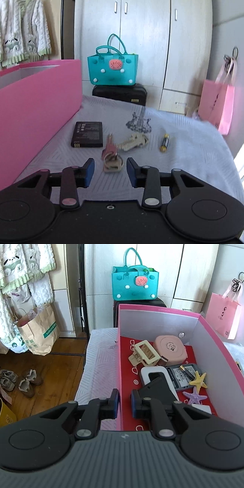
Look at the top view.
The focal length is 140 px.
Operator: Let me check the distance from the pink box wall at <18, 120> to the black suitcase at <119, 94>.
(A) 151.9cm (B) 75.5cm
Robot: B
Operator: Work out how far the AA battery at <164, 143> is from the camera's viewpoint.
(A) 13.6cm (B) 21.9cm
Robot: B
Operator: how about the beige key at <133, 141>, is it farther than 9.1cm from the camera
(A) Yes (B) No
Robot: A
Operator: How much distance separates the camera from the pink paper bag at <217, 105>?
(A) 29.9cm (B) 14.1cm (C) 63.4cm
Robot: C
